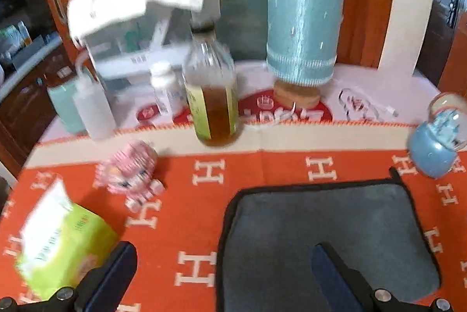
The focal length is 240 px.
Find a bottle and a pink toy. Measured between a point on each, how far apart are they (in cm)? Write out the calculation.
Bottle: pixel (208, 67), depth ≈ 28.8 cm
Pink toy: pixel (128, 171), depth ≈ 29.4 cm
Difference across the image ≈ 16.9 cm
Depth difference = 29.4 - 28.8 = 0.6 cm
Total distance = √(difference across the image² + depth difference²) = √(16.9² + 0.6²) = 16.9 cm
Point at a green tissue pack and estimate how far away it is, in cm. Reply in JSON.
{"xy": [66, 240], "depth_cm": 23.4}
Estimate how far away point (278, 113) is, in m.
0.44
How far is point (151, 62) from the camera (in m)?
0.43
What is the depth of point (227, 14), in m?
0.51
